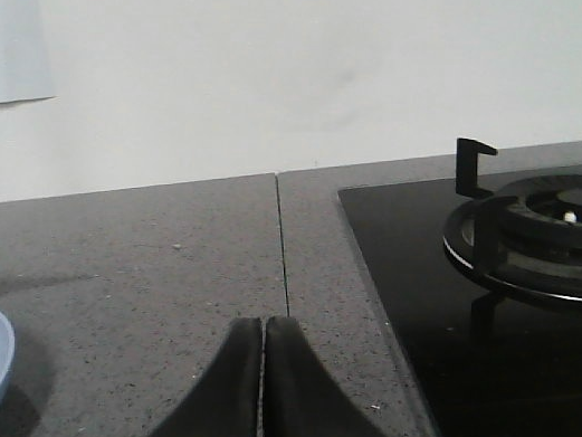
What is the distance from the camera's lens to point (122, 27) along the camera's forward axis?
1.980ft

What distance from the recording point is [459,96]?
63.6 centimetres

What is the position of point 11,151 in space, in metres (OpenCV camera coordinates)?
(-0.332, -0.080, 0.651)

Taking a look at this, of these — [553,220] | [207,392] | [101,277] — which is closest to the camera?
[207,392]

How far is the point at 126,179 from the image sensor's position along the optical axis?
667mm

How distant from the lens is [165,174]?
0.667 metres

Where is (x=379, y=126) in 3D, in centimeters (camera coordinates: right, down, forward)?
(10.2, -10.6, 64.9)

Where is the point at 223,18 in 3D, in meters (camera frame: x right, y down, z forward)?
(-0.073, -0.217, 0.602)

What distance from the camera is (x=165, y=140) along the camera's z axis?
2.135ft

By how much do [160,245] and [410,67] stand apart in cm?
33.9

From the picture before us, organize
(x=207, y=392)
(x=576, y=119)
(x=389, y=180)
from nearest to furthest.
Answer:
1. (x=207, y=392)
2. (x=389, y=180)
3. (x=576, y=119)

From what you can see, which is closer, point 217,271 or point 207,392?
point 207,392

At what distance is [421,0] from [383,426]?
47.5cm

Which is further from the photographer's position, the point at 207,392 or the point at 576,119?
the point at 576,119

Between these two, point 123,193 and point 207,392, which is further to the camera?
point 123,193

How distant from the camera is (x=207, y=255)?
469 millimetres

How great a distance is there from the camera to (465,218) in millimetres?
453

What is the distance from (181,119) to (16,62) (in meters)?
0.188

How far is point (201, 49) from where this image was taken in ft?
2.013

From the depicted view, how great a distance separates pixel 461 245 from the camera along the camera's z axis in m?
0.410

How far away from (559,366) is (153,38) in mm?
509

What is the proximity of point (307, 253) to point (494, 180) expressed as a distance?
0.223 metres

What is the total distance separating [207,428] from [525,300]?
304 millimetres
